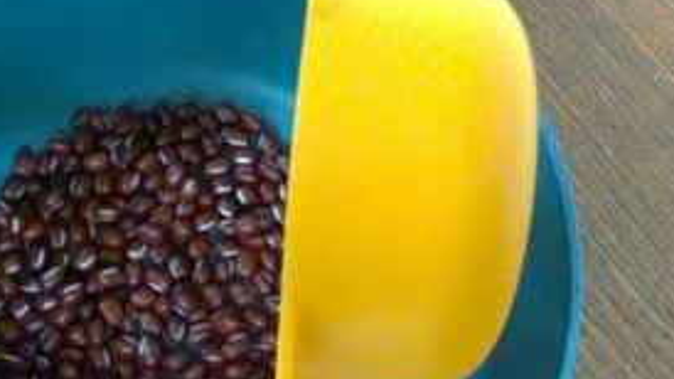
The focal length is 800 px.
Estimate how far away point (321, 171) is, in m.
0.090
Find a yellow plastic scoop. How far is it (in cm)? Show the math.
Position in the image: (412, 180)
Edge pixels: (287, 231), (525, 246)
Apparent size = √((525 - 287)² + (246 - 231)²) = 238 px
Physical size ≈ 2.8 cm
Depth = focal length × physical size / apparent size = 800 × 2.8 / 238 = 9.4 cm
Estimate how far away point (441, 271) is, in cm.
9.2
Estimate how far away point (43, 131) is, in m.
0.222
